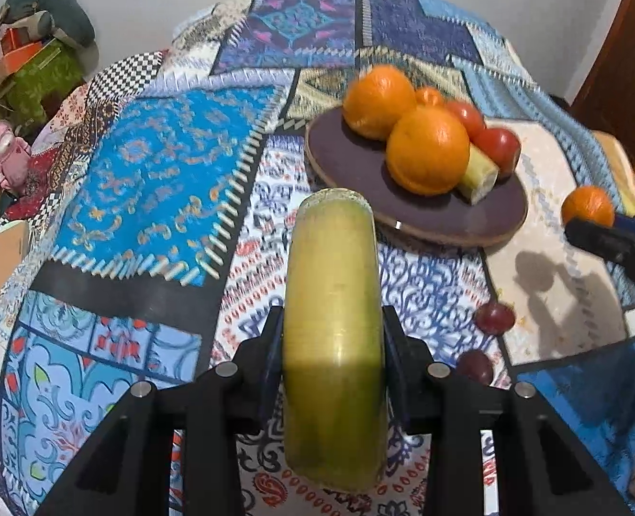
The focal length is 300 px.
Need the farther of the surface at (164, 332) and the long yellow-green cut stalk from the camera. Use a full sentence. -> Checking the surface at (164, 332) against the long yellow-green cut stalk, the farther from the camera turns out to be the surface at (164, 332).
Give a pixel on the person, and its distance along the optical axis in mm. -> The camera can't see the person from here.
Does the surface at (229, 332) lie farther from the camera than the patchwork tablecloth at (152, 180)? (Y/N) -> N
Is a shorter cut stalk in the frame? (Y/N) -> Y
